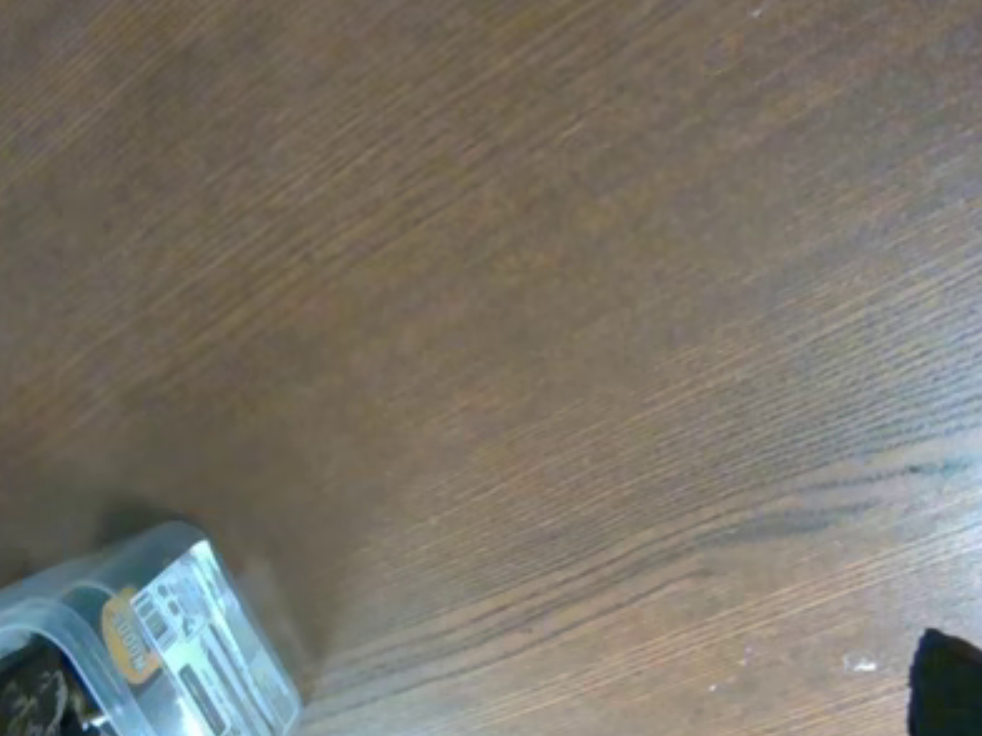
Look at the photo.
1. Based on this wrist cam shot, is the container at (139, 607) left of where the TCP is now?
yes
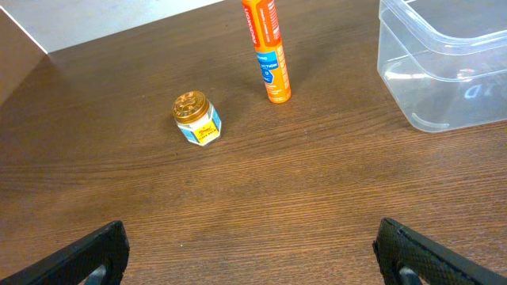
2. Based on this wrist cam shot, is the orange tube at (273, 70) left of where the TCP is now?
no
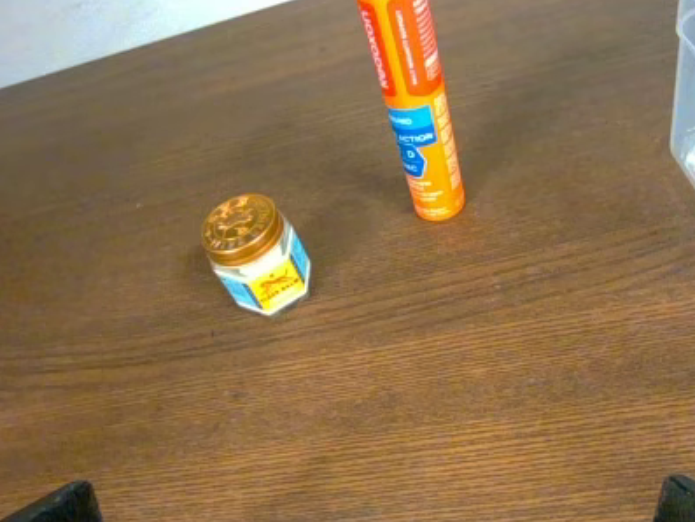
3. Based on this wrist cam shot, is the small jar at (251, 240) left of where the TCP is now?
yes
